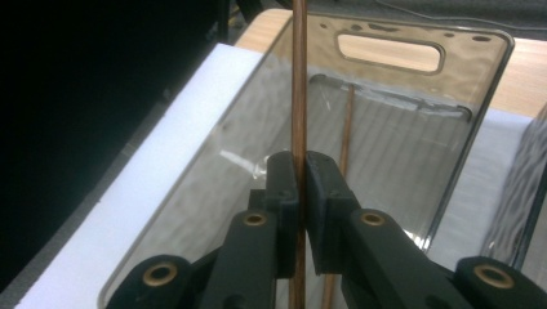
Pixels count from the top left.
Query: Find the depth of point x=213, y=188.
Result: roughly 23.2 cm
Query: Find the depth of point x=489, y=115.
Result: roughly 21.8 cm
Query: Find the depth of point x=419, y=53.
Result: roughly 20.4 cm
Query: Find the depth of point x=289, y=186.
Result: roughly 8.4 cm
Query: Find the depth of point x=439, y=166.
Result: roughly 21.1 cm
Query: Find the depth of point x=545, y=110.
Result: roughly 17.6 cm
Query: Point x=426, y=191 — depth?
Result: roughly 20.6 cm
